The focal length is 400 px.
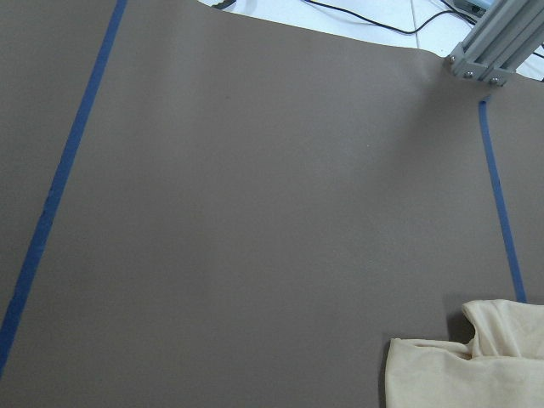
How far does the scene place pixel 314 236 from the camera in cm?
33.3

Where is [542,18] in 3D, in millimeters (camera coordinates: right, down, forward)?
(263, -183, 382)

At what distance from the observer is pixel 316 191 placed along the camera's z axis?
35.2 cm

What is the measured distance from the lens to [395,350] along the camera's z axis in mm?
304

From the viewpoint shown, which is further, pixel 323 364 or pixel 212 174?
pixel 212 174

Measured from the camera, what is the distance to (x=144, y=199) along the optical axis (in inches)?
12.46

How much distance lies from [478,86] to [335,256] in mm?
286

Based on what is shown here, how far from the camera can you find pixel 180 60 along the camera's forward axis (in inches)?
15.11

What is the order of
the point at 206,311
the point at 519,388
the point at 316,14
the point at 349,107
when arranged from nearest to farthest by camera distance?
the point at 206,311, the point at 519,388, the point at 349,107, the point at 316,14

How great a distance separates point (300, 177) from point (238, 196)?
0.198 feet

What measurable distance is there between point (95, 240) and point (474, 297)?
314mm

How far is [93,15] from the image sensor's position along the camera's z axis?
38.6 cm

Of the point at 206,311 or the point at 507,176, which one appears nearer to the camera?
the point at 206,311

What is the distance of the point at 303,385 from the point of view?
281 millimetres

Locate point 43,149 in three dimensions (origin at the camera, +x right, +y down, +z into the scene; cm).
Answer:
(-18.4, -4.6, 31.8)

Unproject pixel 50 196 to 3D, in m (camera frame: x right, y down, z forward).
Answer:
(-0.170, -0.007, 0.302)

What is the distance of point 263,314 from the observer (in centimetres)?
29.7

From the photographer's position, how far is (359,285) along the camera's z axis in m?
0.323

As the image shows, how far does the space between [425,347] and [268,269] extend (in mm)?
137

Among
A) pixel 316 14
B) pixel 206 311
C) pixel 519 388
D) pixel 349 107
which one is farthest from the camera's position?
pixel 316 14

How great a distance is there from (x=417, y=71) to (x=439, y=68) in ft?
0.100

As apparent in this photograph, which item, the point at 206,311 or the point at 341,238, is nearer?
the point at 206,311

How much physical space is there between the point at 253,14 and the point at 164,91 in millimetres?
298
